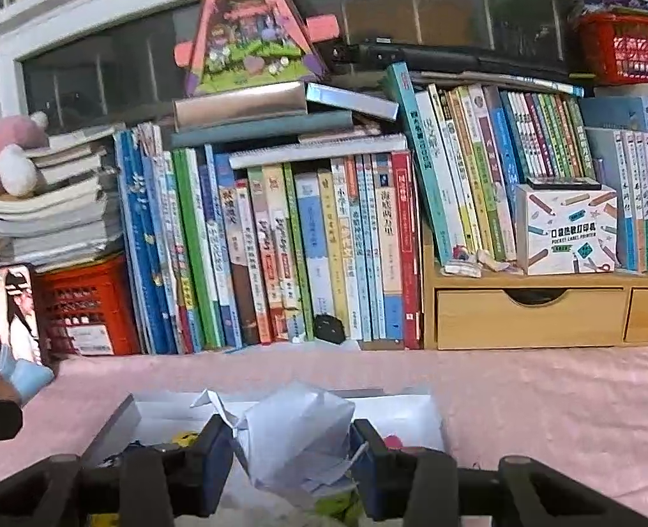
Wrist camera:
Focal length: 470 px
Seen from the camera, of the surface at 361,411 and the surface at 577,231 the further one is the surface at 577,231.
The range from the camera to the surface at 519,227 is 532 mm.
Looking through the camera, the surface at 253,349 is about 605 mm away.
